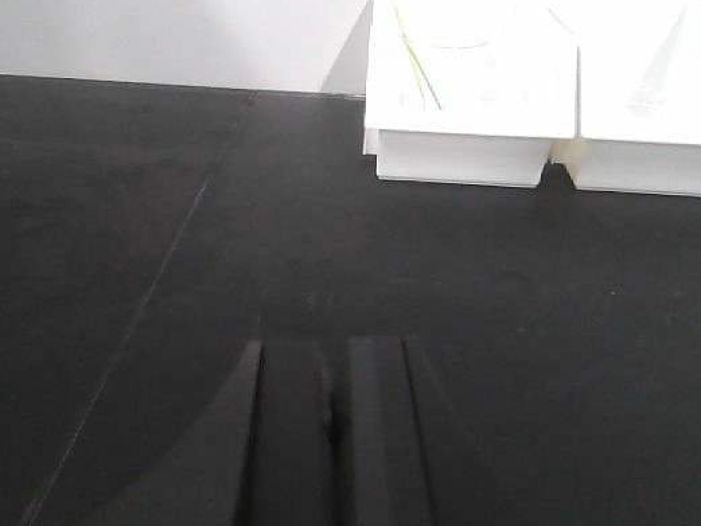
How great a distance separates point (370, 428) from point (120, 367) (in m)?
0.282

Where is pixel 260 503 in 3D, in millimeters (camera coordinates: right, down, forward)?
(-10, 28, 78)

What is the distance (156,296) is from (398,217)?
182mm

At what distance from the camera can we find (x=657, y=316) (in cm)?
40.2

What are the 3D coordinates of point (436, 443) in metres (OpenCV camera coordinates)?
(0.011, 0.023, 0.088)

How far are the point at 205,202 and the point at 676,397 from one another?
32.6 centimetres

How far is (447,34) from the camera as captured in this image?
66.4 centimetres

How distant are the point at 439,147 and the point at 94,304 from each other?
27.2cm

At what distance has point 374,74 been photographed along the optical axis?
0.482 metres

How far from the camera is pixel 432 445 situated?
0.285ft

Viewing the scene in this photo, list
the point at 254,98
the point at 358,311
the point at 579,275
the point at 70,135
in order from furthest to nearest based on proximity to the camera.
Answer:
the point at 254,98
the point at 70,135
the point at 579,275
the point at 358,311

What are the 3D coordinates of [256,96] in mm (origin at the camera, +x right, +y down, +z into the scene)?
(-98, -174, 683)

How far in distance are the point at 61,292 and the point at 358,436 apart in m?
0.348

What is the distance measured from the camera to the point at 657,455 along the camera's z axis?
0.315m

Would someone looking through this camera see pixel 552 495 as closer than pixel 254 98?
Yes

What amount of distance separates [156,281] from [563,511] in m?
0.254

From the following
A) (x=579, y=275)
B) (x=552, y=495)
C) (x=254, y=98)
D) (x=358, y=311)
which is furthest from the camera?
(x=254, y=98)

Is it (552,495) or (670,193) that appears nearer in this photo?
(552,495)

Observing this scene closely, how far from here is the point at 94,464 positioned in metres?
0.292

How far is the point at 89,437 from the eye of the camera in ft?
0.998

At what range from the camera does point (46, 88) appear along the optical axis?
676 millimetres

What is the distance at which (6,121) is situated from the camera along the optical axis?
599 millimetres

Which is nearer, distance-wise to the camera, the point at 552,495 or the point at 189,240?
the point at 552,495
